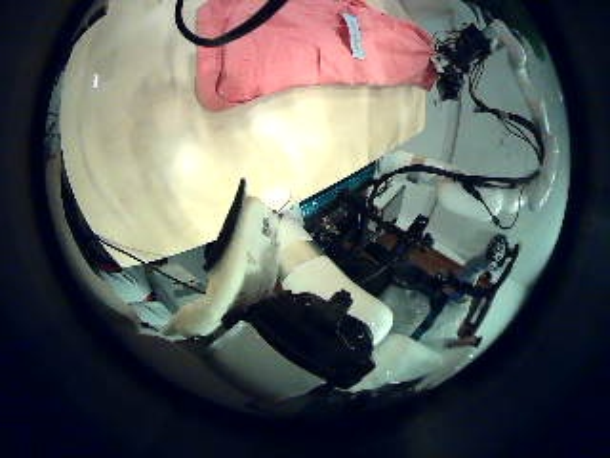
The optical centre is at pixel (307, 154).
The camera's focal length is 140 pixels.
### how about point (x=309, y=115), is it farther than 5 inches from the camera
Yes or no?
yes

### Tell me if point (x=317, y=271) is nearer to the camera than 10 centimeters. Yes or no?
no

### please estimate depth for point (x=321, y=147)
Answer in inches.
about 11.4 inches

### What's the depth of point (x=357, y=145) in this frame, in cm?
about 34.9 centimeters

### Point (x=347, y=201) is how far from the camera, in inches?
about 16.9 inches

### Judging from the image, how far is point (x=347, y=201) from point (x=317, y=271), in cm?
about 28.1 centimeters

